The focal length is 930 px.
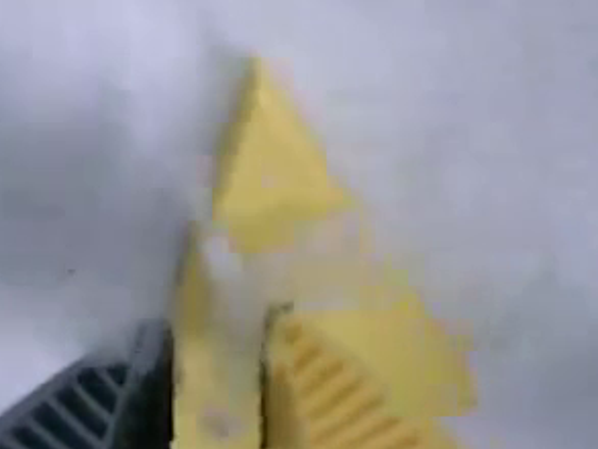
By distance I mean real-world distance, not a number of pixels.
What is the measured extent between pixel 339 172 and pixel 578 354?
4.5cm

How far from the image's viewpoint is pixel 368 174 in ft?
0.399

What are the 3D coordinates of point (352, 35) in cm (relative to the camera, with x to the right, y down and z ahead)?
(0.6, -2.2, 10.9)

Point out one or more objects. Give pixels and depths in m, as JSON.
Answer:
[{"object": "yellow triangle", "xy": [270, 176], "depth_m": 0.119}]

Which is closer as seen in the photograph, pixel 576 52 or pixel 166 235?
pixel 576 52

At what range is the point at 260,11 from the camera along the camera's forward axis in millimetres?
109

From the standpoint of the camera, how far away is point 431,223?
0.124 metres

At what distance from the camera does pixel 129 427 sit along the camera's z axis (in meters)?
0.107

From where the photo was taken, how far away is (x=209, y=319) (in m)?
0.130

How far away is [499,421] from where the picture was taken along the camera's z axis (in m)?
0.148

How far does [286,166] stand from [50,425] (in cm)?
4.3

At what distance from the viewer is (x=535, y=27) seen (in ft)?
0.339

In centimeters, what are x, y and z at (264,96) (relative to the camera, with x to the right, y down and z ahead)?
(-0.4, -1.6, 11.4)

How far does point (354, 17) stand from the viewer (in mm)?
108

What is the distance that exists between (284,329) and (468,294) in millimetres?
27
